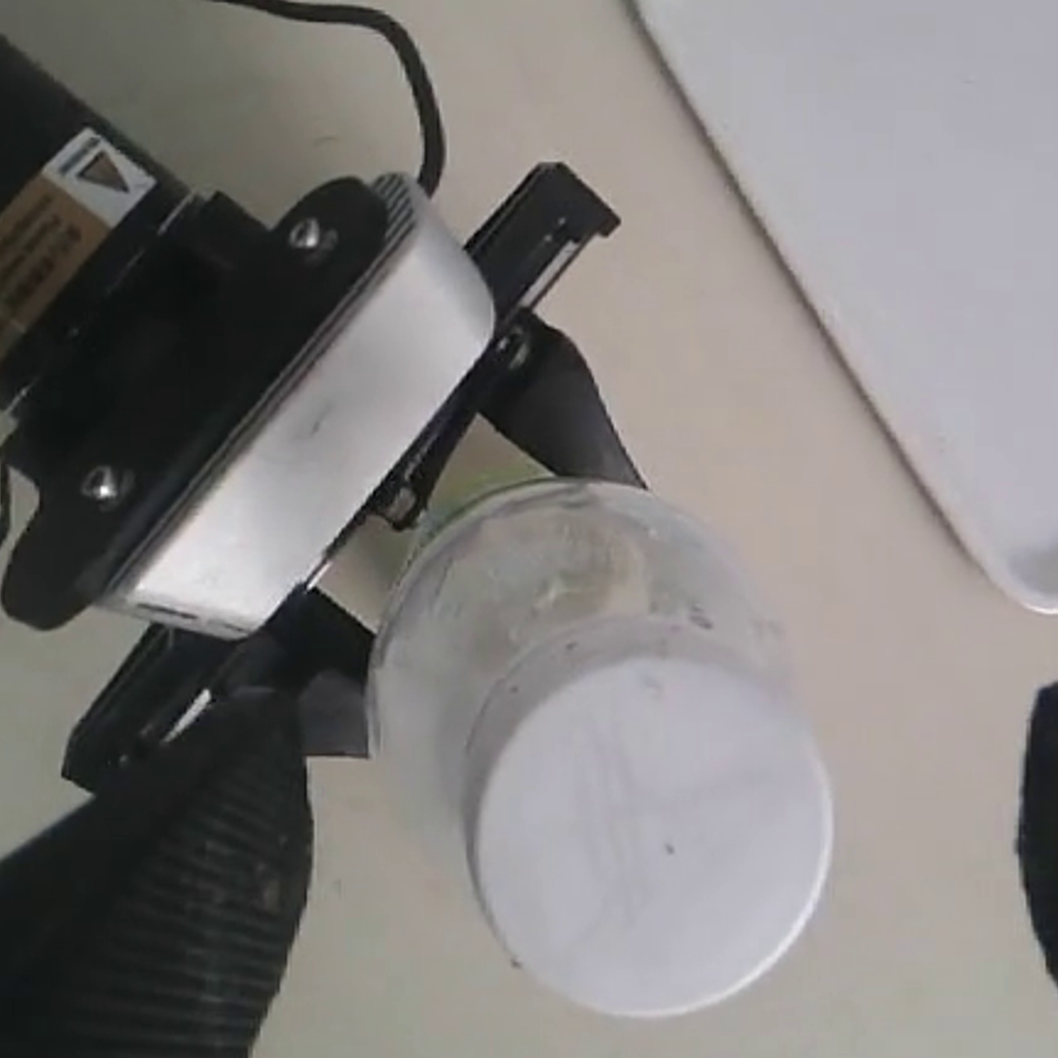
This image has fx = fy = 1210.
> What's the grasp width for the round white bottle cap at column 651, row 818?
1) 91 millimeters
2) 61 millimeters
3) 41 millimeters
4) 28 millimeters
3) 41 millimeters
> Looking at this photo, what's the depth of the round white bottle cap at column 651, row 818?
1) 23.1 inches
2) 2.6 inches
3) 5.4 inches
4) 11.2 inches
3) 5.4 inches
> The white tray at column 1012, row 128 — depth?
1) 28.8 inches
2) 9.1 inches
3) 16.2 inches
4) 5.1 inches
3) 16.2 inches
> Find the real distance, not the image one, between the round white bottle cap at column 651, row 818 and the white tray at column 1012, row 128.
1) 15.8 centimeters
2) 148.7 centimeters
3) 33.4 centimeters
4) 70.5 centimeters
3) 33.4 centimeters
